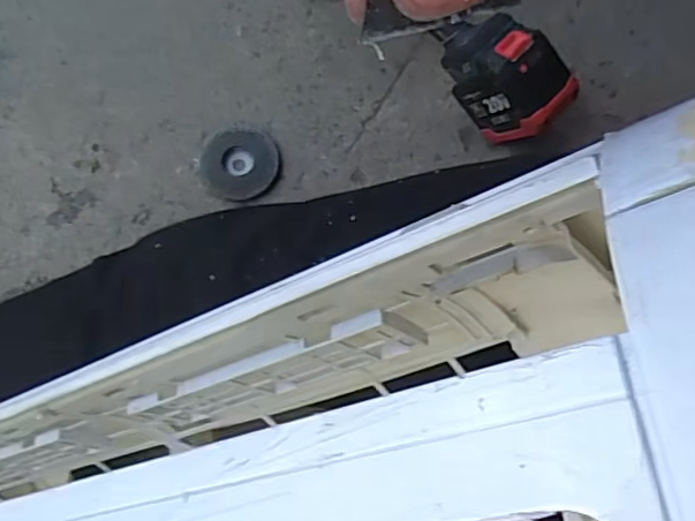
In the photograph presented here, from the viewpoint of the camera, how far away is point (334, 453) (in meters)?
0.188

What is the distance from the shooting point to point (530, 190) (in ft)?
0.738

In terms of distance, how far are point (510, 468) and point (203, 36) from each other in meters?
0.775

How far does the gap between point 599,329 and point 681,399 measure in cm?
20.1

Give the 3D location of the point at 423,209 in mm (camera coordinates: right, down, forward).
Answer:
(51, -35, 436)

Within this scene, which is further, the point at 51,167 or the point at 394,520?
the point at 51,167

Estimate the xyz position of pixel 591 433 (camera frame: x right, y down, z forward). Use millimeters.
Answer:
(55, 39, 147)

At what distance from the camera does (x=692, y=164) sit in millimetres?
168

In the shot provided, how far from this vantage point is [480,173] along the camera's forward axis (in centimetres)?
44.5

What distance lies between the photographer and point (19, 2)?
82.7cm

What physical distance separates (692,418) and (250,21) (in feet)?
2.623

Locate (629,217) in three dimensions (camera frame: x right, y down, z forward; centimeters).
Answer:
(7.4, -1.1, 17.0)

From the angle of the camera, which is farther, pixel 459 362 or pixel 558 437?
pixel 459 362

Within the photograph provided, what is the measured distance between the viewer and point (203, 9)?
828mm

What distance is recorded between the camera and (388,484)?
173 millimetres

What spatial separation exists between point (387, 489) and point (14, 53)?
0.837 m

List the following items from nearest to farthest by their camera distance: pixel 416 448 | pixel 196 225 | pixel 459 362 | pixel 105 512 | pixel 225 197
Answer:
1. pixel 416 448
2. pixel 105 512
3. pixel 459 362
4. pixel 196 225
5. pixel 225 197

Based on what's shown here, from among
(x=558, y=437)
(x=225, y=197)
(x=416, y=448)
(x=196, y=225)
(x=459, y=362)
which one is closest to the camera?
(x=558, y=437)

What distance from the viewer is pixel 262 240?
0.437 m

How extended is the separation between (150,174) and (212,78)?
0.143 m

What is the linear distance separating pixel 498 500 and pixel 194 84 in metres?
0.739

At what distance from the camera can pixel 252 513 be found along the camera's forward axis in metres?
0.198

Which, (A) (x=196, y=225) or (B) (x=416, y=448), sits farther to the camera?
(A) (x=196, y=225)
